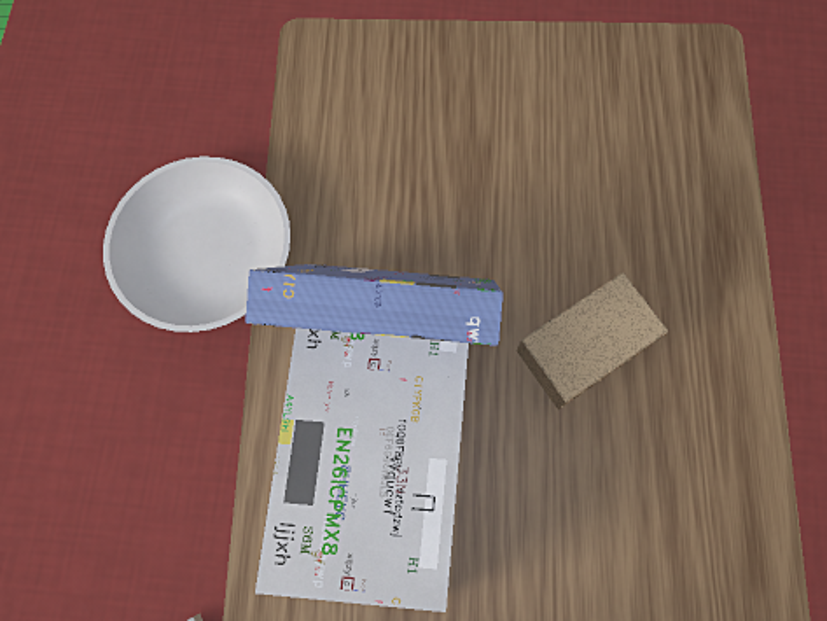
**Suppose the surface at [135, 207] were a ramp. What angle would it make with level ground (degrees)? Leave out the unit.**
50

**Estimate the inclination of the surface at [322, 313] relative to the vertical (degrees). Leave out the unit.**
70

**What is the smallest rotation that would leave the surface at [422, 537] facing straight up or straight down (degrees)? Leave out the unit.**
0

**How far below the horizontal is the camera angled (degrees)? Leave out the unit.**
75

